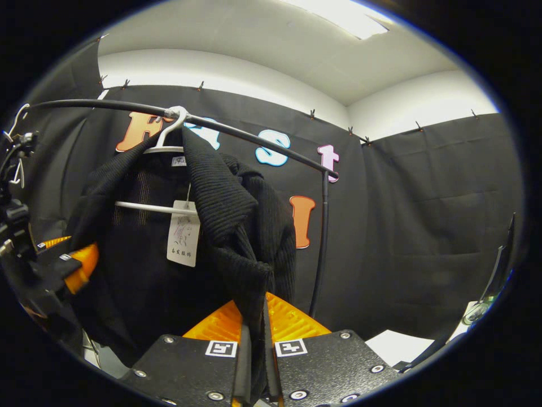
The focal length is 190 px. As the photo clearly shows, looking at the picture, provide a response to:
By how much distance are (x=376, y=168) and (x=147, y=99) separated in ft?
5.660

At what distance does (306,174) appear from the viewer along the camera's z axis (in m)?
1.080

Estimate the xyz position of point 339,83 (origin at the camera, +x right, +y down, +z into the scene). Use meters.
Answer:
(0.894, -1.662, 1.649)

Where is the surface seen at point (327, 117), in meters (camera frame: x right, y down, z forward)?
(0.681, -1.121, 1.803)

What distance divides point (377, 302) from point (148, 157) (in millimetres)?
1510

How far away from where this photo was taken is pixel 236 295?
9.7 cm

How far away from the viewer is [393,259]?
1.000 metres

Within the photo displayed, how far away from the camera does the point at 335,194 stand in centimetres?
113.2

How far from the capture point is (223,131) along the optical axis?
1.014 ft

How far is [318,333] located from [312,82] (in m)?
2.479

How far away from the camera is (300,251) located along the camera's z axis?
3.238ft

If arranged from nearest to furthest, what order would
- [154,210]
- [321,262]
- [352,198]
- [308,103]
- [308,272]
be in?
[154,210] < [321,262] < [308,272] < [352,198] < [308,103]

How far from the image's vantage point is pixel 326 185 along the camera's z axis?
49.9cm

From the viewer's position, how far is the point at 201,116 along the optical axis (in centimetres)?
85.9

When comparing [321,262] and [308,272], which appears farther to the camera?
[308,272]

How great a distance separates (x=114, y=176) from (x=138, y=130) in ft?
2.698

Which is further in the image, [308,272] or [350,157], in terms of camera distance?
[350,157]

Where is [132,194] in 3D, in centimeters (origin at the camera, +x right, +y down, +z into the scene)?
(-18.6, -1.5, 19.3)

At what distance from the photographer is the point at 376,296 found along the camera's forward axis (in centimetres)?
98.5

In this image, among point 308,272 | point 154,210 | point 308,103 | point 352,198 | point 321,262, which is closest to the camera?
point 154,210

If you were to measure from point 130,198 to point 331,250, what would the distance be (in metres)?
1.101

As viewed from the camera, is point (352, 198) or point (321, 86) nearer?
point (352, 198)

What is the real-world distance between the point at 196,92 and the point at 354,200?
133.8 centimetres
